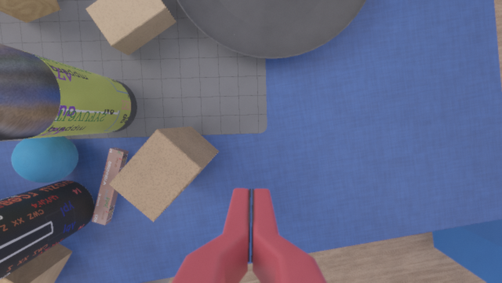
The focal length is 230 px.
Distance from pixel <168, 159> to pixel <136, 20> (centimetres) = 17
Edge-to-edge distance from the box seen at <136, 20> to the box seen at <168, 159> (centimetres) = 11
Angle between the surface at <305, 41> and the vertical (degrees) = 64
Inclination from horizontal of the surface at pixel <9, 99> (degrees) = 63
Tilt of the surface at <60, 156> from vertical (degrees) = 26
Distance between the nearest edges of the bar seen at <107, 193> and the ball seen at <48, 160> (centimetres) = 3
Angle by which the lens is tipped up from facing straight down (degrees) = 5
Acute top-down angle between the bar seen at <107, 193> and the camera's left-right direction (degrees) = 73
